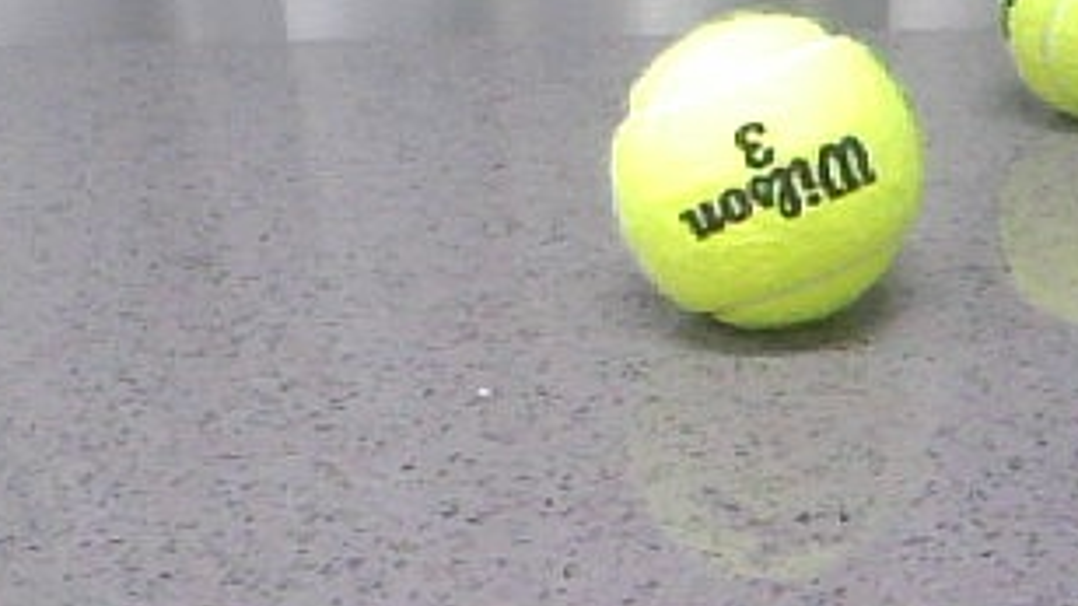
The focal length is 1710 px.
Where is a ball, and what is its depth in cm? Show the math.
Position in the image: (768, 138)
Opposite edges: (711, 314), (822, 26)
Apparent size = √((822 − 711)² + (314 − 26)²) = 309 px
True size ≈ 6.6 cm
Distance from the camera = focal length × true size ÷ apparent size = 1710 × 6.6 ÷ 309 = 36.5 cm
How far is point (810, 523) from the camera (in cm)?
30.9
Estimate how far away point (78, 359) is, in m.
0.39
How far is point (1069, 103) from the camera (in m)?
0.51
